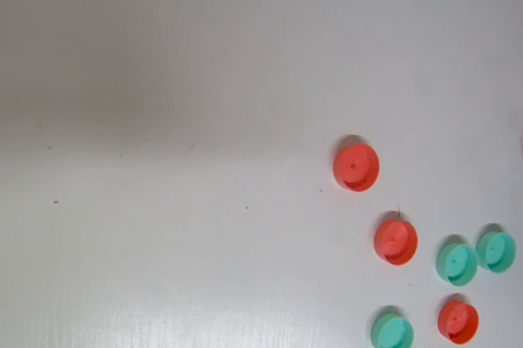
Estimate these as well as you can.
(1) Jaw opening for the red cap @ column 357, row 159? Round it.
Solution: 1 in
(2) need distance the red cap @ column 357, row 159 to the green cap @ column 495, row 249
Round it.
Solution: 5 in
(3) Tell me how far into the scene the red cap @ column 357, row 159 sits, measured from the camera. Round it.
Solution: 9 in
